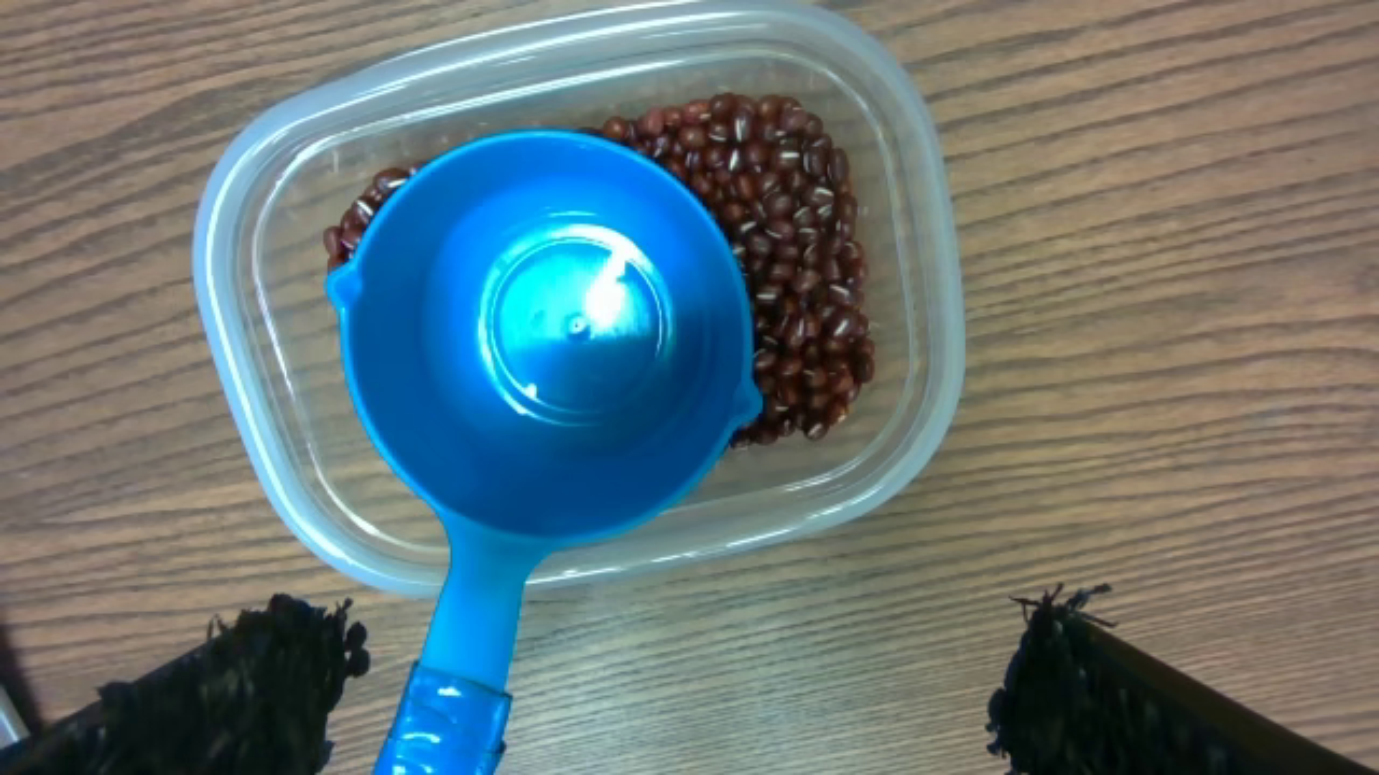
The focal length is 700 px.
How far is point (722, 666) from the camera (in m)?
0.249
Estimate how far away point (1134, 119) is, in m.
0.209
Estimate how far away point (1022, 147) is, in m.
0.210
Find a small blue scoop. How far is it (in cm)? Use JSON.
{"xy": [539, 291], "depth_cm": 18.1}
